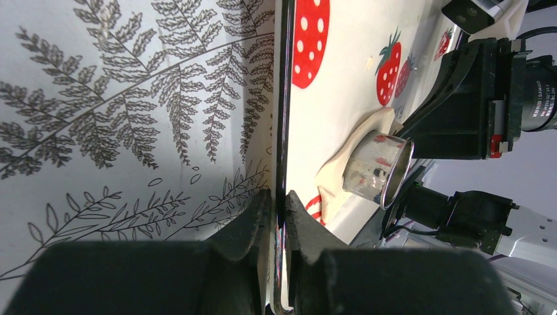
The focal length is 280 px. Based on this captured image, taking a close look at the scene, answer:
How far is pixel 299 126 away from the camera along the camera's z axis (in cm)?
15.0

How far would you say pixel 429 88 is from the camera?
1.182ft

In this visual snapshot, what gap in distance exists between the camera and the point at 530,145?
0.609 metres

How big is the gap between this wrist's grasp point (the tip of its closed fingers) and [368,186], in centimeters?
9.0

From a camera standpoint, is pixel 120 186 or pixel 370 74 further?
pixel 370 74

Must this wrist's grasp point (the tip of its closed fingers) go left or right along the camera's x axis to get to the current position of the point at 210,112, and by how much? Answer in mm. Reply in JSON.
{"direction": "left", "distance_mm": 23}

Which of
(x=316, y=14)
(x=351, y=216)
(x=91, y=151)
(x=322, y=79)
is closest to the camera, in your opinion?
(x=91, y=151)

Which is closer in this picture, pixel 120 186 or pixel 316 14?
pixel 120 186

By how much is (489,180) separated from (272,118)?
29.58 inches

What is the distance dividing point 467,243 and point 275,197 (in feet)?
1.338

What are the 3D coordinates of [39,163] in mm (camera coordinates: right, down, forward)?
(-59, 1, 68)

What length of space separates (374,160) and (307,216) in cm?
11.8

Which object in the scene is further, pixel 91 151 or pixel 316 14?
pixel 316 14

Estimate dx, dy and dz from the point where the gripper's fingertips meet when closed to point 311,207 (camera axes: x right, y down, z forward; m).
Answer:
(0.024, 0.014, 0.048)

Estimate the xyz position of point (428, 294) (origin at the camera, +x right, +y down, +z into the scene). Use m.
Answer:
(0.016, 0.015, 0.031)

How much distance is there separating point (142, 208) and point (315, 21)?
106mm

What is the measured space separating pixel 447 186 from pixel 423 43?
1.945ft

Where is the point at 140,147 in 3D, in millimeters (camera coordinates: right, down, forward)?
(-43, -4, 88)

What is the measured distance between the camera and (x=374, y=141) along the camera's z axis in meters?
0.214

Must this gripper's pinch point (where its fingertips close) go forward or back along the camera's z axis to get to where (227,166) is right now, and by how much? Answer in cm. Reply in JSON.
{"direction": "back", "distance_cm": 2.8}

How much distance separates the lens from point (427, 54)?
0.983ft

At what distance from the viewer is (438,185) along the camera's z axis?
0.762 metres

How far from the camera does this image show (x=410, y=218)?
484 millimetres

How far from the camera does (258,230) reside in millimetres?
92

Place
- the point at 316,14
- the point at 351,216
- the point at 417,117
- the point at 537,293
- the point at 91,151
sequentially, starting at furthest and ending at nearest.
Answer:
the point at 537,293 → the point at 351,216 → the point at 417,117 → the point at 316,14 → the point at 91,151

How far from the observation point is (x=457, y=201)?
445 millimetres

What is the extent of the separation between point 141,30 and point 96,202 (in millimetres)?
51
